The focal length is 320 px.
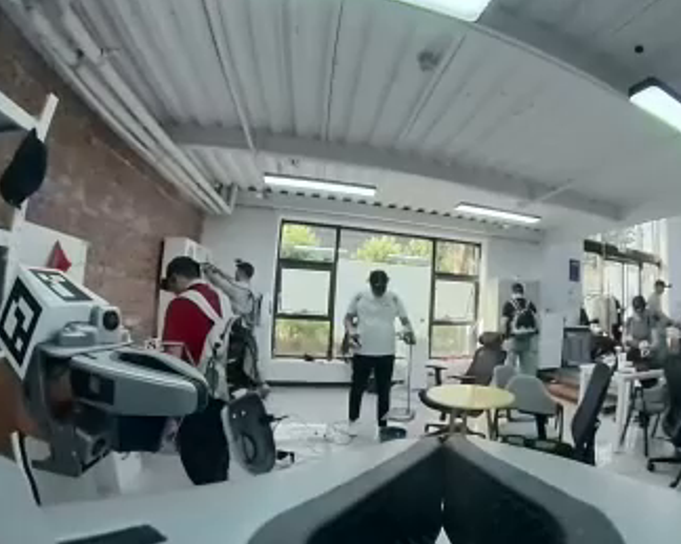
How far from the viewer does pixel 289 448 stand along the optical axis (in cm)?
273.8

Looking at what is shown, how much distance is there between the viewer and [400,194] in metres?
4.489

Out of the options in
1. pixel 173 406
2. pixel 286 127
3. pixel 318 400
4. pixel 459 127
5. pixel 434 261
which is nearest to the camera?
pixel 173 406

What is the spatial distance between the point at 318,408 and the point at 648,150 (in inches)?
186.26

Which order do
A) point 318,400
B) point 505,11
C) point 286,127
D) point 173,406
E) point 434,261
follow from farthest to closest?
point 434,261, point 318,400, point 286,127, point 505,11, point 173,406

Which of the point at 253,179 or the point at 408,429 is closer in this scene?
the point at 408,429

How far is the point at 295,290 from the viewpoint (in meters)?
5.403

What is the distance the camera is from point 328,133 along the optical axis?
3.058 metres

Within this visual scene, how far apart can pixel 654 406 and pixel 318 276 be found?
4857mm

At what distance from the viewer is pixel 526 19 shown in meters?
1.294

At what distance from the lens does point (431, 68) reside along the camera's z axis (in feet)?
6.195

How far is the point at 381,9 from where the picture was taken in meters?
1.532

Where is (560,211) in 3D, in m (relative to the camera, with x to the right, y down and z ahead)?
(3.031, -0.923, 3.720)

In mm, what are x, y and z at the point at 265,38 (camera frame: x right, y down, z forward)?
(-565, -1494, 1896)

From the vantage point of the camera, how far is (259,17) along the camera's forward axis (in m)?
1.718

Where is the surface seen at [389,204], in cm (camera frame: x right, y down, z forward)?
(75.6, -108.2, 502.3)

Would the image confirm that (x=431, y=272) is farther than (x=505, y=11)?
Yes

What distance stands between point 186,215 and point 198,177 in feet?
3.872

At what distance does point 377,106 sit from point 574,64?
1563 mm

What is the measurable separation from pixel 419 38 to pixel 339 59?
1.902 ft

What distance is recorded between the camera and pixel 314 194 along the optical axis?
16.534 feet

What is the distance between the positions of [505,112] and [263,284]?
4237 millimetres

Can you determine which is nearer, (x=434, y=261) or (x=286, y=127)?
(x=286, y=127)
